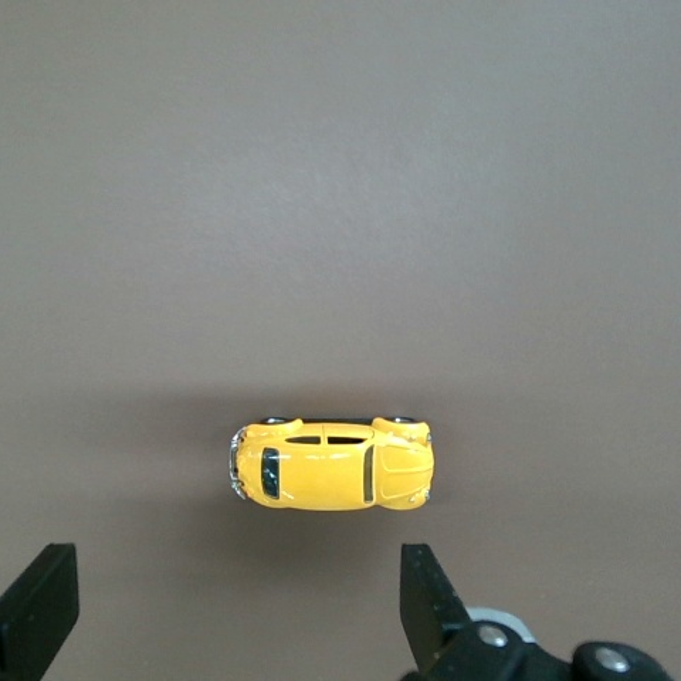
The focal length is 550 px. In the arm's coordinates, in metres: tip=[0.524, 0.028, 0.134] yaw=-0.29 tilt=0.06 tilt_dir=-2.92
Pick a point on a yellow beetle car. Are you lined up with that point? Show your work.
Yellow beetle car: at (309, 464)
Spot straight below the gripper: (269, 436)
Offset right in the image ≈ 0.021 m
Offset up in the image ≈ -0.011 m
Image right, in the arm's axes = (cos(yaw), sin(yaw)) = (cos(-0.29), sin(-0.29)) = (0.958, -0.286)
Image up, in the arm's axes = (-sin(yaw), cos(yaw)) = (0.286, 0.958)
Move = offset right × image right + offset up × image up = 0.021 × (0.958, -0.286) + (-0.011) × (0.286, 0.958) = (0.017, -0.017) m
Target = tip + move = (0.524, 0.028) + (0.017, -0.017) = (0.541, 0.011) m
Distance to move = √(0.017² + (-0.017)²) = 0.024 m
Lined up (within 0.02 m)? 0.024 ≥ 0.02, so no
